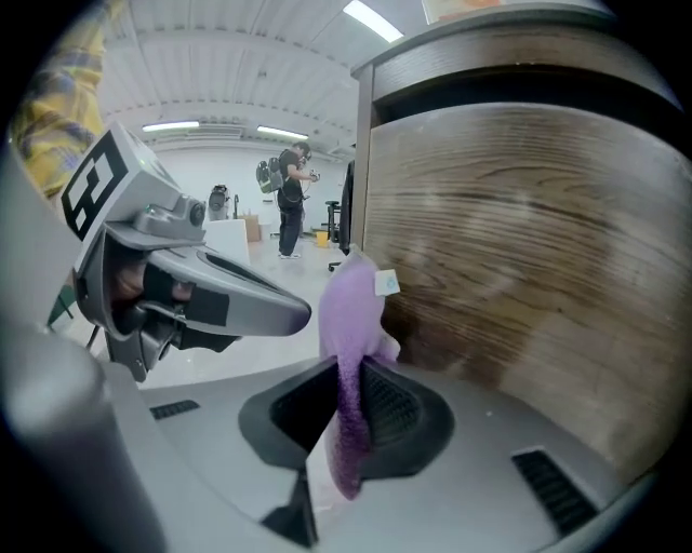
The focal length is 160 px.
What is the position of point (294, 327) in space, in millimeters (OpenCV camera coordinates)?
(-38, 35, 105)

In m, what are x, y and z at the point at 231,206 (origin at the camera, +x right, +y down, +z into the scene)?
(-3.122, -1.834, 3.560)

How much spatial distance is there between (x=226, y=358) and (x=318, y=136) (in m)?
4.896

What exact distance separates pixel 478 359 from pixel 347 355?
0.307 feet

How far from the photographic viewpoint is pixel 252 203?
12.868ft

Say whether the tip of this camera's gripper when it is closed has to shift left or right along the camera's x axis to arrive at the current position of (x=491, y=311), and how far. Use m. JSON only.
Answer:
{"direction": "right", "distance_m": 0.096}

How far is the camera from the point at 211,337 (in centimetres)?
10.9

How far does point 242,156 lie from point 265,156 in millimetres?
626

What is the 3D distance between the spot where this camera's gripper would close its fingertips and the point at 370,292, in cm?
4.7

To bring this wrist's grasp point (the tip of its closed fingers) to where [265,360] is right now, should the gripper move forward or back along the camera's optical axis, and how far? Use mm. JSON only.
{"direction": "forward", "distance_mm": 530}

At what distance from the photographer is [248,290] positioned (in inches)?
3.34

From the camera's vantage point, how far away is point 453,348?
0.346 feet

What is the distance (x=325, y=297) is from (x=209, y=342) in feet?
0.373

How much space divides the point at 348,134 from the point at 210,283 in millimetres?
4960

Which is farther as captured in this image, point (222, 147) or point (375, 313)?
point (222, 147)

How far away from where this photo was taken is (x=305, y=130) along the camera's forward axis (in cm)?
304.8

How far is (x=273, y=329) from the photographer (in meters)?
0.096

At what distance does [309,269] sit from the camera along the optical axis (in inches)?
74.08

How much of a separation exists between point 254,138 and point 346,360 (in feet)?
17.741

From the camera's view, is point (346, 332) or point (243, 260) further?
point (243, 260)

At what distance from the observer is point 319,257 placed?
7.938 ft

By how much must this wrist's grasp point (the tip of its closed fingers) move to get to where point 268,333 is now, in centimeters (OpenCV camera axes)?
(-4.5, -1.7, -1.2)

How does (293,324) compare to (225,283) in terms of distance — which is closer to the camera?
(225,283)

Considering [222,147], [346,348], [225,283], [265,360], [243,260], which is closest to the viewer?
[225,283]

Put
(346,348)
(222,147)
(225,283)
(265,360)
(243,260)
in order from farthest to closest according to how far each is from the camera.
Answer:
(222,147) → (243,260) → (265,360) → (346,348) → (225,283)

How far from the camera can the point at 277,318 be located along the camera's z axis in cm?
9.6

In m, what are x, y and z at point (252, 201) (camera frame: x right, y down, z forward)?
(-2.720, -2.083, 3.906)
